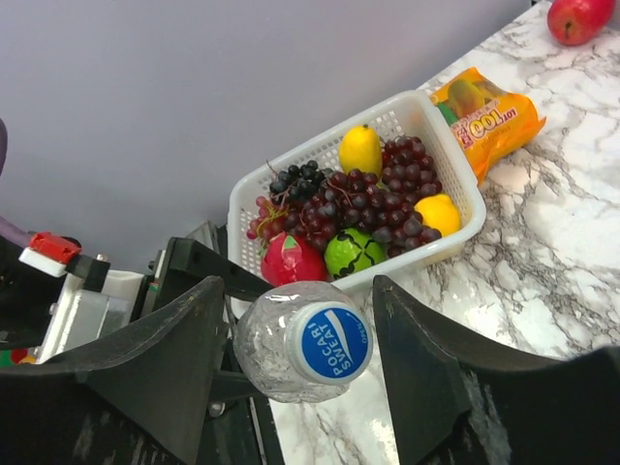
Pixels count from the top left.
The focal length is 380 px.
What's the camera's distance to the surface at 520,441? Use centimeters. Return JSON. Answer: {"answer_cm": 4.8}
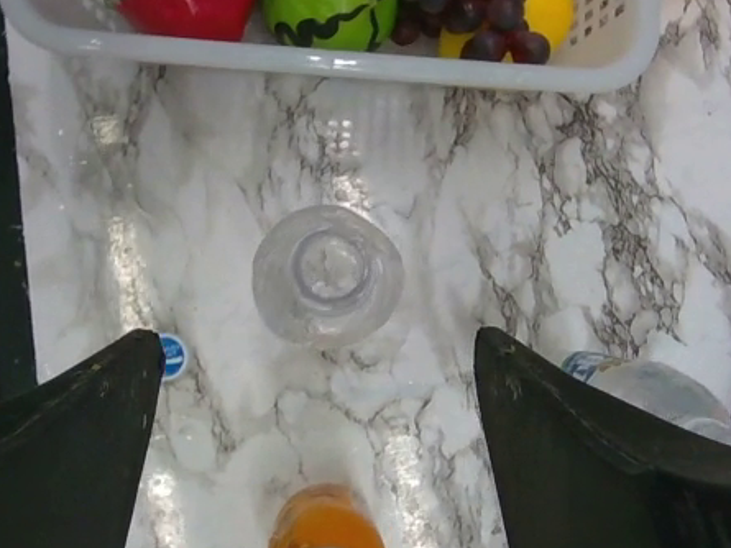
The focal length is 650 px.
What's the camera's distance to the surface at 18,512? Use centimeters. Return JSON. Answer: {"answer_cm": 8.4}
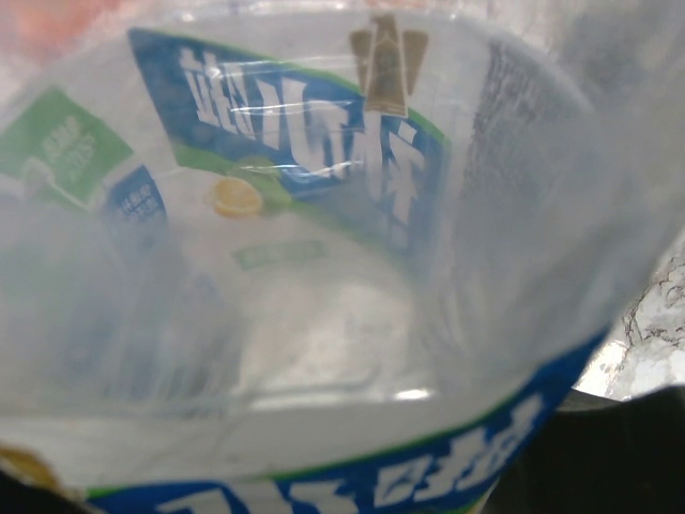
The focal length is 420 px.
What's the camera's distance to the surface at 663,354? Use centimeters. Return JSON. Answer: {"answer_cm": 23.9}
